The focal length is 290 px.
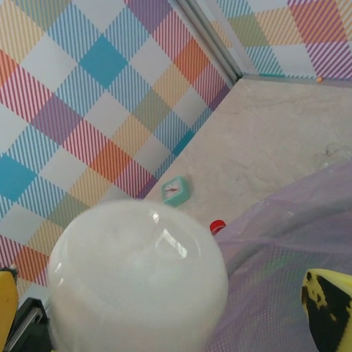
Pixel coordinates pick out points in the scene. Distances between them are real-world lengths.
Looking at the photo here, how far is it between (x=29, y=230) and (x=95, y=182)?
204mm

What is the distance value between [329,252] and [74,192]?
64.9 cm

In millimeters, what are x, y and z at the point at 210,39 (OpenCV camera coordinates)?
(91, -360, 766)

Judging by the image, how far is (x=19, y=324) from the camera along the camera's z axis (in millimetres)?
188

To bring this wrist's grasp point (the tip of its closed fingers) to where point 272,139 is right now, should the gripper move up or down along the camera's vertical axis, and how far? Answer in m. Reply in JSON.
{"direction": "up", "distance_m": 0.113}

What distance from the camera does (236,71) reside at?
83.6 centimetres

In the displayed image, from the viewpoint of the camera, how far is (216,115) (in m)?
0.784

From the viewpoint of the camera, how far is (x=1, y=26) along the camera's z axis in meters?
0.538

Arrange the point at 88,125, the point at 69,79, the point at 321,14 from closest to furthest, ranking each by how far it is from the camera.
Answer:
the point at 321,14 → the point at 69,79 → the point at 88,125

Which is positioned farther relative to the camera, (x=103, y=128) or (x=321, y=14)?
(x=103, y=128)

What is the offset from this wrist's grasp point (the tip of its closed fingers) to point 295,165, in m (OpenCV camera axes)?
(0.226, -0.055, 0.459)

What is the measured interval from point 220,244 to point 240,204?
0.401 m

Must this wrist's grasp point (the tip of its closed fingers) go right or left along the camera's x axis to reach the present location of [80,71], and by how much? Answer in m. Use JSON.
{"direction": "left", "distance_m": 0.213}

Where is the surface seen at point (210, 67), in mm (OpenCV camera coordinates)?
(97, -306, 823)

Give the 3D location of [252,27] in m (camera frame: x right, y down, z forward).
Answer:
(0.171, -0.333, 0.657)

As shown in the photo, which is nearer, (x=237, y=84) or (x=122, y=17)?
(x=122, y=17)

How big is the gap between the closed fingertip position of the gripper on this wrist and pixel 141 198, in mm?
757

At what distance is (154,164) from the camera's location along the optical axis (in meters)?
0.830

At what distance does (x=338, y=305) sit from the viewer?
79 mm

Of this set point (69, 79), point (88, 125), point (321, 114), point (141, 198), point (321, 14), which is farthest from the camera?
point (141, 198)

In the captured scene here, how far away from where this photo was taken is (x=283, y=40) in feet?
2.068

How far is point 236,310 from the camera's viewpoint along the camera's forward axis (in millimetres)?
204

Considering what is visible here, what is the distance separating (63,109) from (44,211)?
10.21 inches

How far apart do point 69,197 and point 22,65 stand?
326 mm

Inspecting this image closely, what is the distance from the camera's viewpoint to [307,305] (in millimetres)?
94

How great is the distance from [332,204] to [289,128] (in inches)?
18.92

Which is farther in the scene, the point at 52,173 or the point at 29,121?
the point at 52,173
